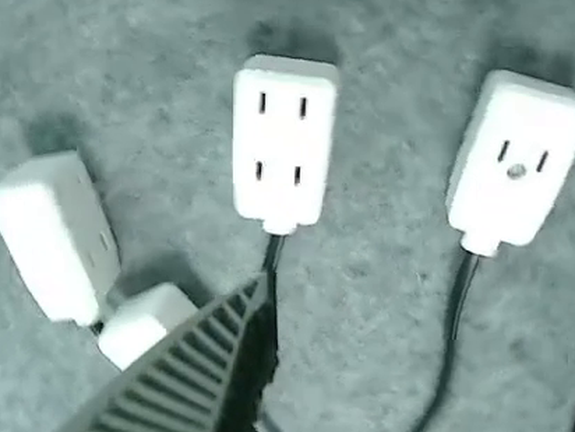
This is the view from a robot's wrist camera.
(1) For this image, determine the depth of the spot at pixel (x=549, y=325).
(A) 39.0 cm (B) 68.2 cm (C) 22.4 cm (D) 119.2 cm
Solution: C
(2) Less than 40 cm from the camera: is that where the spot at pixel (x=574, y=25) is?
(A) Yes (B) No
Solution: A
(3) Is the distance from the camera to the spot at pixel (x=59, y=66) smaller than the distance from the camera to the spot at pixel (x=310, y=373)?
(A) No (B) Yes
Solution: B
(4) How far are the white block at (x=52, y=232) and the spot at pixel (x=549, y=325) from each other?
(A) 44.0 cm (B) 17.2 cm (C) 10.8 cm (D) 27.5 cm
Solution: B
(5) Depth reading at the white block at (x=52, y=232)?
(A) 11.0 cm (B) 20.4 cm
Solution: B
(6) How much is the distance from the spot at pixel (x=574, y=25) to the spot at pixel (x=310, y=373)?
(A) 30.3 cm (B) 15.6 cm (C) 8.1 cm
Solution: B
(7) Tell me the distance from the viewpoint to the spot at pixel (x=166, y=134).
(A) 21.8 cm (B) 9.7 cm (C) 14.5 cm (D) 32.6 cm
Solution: A
